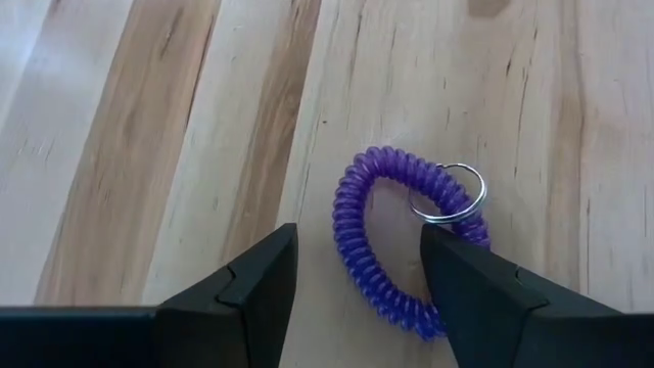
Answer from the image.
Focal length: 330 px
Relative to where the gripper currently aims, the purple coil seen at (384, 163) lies 0 cm right and 3 cm up.
